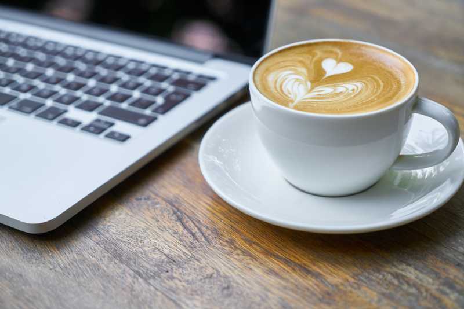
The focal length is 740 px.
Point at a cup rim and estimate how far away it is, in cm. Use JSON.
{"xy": [333, 116], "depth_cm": 39.8}
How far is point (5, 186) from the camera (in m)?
0.440
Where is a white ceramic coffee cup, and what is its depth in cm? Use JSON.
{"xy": [344, 139], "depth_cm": 40.5}
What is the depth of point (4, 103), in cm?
53.5
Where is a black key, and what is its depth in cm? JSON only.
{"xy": [127, 116], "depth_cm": 51.0}
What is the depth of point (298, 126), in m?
0.407
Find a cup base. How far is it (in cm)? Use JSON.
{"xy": [330, 195], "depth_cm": 44.0}
